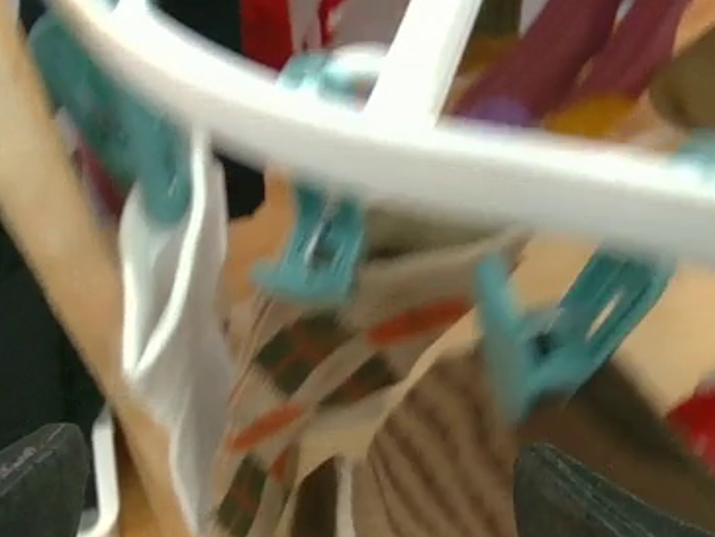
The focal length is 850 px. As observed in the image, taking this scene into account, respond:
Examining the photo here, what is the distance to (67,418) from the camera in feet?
1.524

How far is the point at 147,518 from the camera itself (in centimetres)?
52.8

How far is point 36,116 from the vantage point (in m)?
0.160

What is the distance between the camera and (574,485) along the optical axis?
0.385 feet

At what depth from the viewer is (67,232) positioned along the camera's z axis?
18.6cm

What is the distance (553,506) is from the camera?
124 millimetres

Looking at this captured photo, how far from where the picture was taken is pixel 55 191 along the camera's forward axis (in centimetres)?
17.6

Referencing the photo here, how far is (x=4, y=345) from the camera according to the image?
1.457 feet

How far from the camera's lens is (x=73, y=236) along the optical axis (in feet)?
0.615
